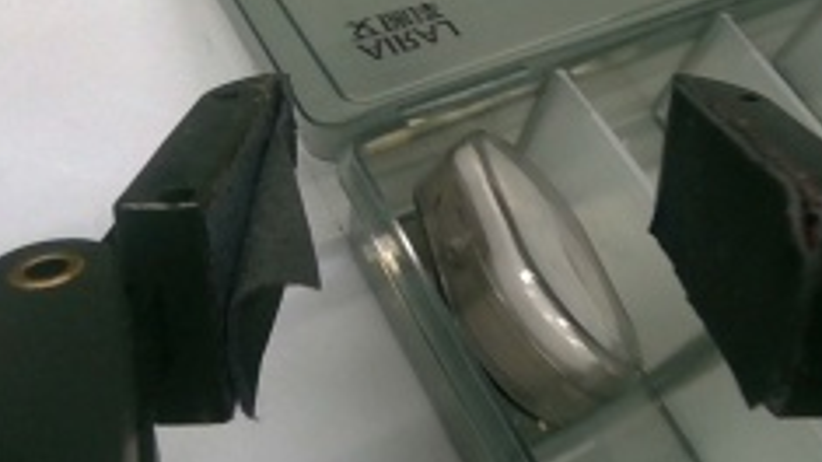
### What's the overall length of the round silver disc? Measure in cm. Round it. Leave out the unit.
5

